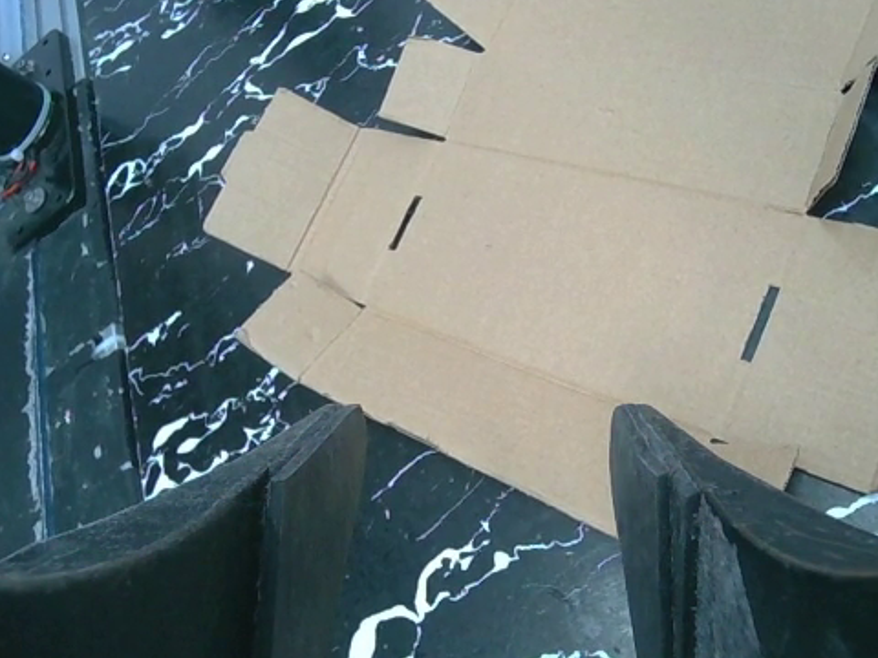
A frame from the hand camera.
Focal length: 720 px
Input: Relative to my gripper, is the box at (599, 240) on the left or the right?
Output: Right for the box at (599, 240).
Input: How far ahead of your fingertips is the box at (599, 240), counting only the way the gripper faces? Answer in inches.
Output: Estimated 5.5 in.
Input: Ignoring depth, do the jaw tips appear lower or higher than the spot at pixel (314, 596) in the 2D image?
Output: The jaw tips are higher in the 2D image.
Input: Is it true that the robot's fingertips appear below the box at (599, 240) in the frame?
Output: Yes.
